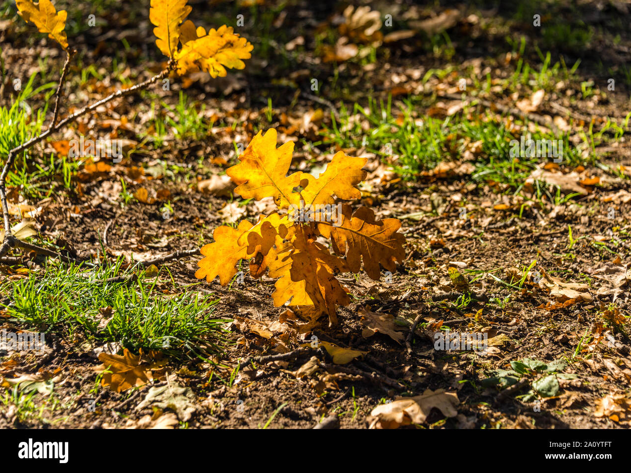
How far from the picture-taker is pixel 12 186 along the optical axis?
3014mm

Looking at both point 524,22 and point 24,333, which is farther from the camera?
point 524,22

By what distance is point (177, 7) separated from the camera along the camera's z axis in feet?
7.51

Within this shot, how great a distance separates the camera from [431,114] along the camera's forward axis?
4.03 meters

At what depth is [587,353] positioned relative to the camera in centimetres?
214

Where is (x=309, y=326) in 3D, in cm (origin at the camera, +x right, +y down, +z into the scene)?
(-3, 40, 221)

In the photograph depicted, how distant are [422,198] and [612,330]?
4.69ft

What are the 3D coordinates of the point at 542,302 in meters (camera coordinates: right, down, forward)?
(1.11, 0.32, 2.46)

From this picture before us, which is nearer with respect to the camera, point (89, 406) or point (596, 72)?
point (89, 406)

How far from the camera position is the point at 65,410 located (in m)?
1.82

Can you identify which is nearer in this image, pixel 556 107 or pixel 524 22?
pixel 556 107

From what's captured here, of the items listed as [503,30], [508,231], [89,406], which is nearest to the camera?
[89,406]

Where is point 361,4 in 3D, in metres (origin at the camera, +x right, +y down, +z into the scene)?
(0.50, -2.53, 5.46)

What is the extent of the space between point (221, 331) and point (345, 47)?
3.50 m

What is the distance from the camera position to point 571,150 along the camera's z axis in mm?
3537

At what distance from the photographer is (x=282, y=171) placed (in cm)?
209

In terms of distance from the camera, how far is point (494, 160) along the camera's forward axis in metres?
3.57

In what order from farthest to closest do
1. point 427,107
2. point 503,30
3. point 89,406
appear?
point 503,30
point 427,107
point 89,406

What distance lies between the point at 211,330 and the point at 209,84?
9.32 ft

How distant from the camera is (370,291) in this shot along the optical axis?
2.56 m

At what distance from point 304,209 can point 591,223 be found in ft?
6.19

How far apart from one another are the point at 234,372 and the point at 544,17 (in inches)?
193
